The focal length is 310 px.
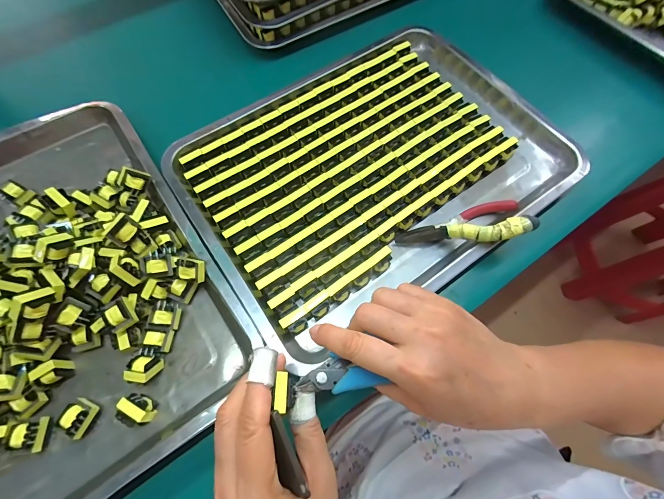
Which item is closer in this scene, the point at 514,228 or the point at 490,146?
the point at 514,228

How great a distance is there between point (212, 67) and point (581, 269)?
50.25 inches

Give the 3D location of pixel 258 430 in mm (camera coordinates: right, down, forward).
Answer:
(-40, 99, 171)

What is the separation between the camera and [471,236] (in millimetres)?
291

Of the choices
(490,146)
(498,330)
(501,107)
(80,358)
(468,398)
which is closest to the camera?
(468,398)

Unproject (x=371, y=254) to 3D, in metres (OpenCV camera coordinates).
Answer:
(0.038, 0.005, 0.292)

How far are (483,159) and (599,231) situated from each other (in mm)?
1054

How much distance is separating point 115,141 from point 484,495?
507mm

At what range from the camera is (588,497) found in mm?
211

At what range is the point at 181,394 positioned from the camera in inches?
10.32

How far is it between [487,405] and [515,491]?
0.10 metres

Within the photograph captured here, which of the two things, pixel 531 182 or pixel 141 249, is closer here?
pixel 141 249

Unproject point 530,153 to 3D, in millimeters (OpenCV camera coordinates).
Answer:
(231, -111, 361)

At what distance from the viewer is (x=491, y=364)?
0.640 feet

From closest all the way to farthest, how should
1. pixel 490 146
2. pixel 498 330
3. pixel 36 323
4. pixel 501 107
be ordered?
pixel 36 323 → pixel 490 146 → pixel 501 107 → pixel 498 330

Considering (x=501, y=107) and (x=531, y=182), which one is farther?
(x=501, y=107)

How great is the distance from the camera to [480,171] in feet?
1.10

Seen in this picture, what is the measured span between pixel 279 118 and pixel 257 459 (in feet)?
1.06

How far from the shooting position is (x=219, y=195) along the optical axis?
310 millimetres

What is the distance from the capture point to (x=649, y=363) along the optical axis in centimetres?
25.0

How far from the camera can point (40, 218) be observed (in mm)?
288

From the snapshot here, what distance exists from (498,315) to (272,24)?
3.835ft

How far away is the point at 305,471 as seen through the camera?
0.19 meters
